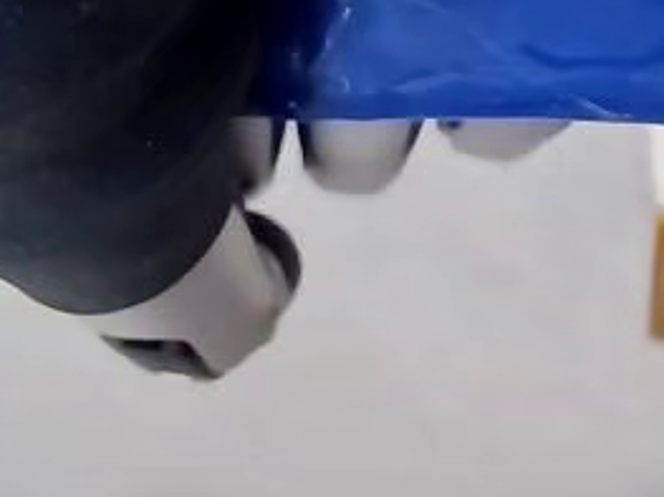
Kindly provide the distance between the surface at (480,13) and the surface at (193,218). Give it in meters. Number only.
0.040
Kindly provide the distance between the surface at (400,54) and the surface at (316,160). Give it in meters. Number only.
0.033
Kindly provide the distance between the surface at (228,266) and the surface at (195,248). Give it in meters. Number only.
0.011
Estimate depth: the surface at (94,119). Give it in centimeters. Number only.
7.1
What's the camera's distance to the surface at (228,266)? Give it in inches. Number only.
4.2
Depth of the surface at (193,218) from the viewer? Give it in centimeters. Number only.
9.1
